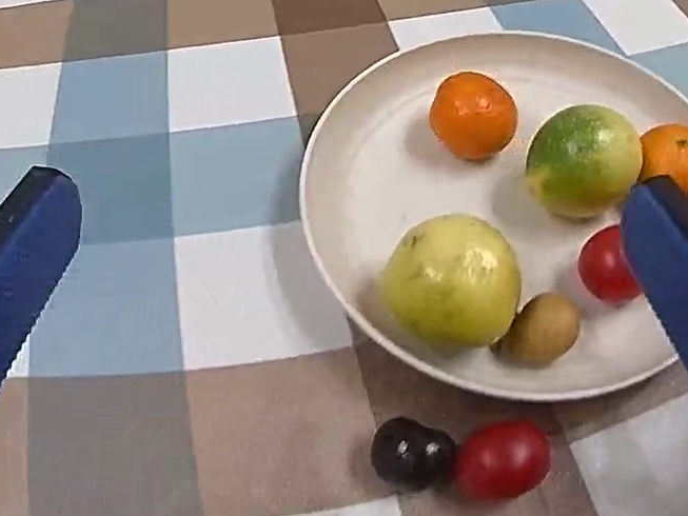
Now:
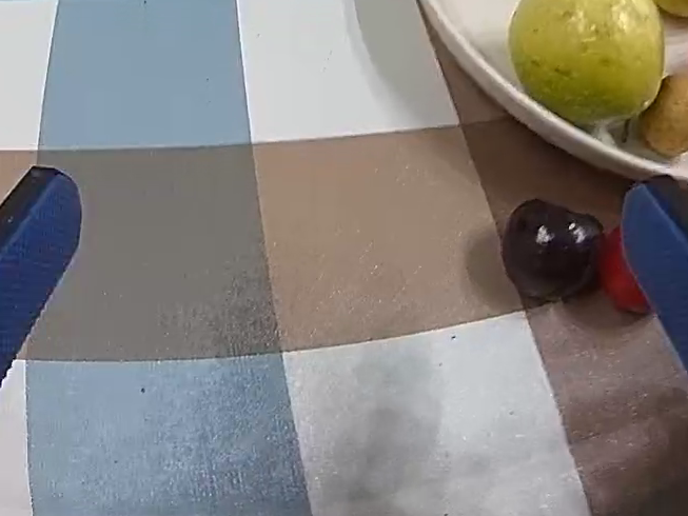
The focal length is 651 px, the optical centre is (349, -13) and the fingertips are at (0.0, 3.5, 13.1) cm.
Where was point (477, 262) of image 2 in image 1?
[359, 460]
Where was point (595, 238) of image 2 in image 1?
[446, 449]
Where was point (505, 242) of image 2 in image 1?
[373, 451]
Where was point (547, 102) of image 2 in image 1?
[408, 342]
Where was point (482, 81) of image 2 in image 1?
[357, 323]
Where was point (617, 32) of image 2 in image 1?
[460, 289]
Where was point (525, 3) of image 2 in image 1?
[391, 259]
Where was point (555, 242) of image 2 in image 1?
[412, 453]
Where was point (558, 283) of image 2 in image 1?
[418, 482]
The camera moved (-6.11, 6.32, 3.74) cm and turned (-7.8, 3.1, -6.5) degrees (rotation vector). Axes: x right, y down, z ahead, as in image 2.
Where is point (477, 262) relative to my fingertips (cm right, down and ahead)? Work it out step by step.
In image 1: (359, 460)
Lens distortion: too large to triangulate
Estimated depth ~ 17.0 cm
Right of the camera ~ 3.6 cm
Down from the camera ~ 7.8 cm
Offset = (right, down, depth) - fingertips = (3.6, 7.8, 17.0) - (0.0, 3.5, 13.1) = (3.6, 4.3, 3.9) cm
Between the fingers? no
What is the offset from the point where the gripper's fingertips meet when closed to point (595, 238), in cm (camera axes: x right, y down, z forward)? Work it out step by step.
In image 1: (446, 449)
Lens distortion: too large to triangulate
Estimated depth ~ 15.4 cm
Right of the camera ~ 6.5 cm
Down from the camera ~ 6.7 cm
Offset = (right, down, depth) - fingertips = (6.5, 6.7, 15.4) - (0.0, 3.5, 13.1) = (6.5, 3.2, 2.3) cm
Between the fingers? no
